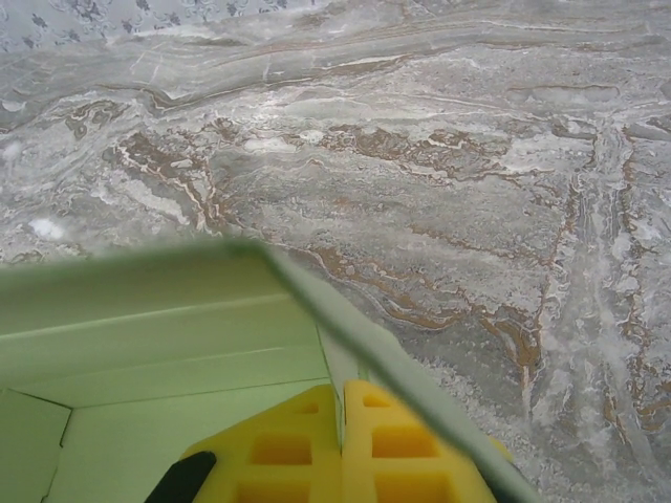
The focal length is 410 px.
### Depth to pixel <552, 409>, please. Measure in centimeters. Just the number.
16.7

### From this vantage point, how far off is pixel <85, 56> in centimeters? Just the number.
40.3

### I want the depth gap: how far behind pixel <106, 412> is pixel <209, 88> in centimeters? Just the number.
14.9

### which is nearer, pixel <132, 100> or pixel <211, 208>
pixel <211, 208>

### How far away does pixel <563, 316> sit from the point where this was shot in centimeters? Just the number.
18.8

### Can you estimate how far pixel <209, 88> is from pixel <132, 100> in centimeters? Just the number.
6.8

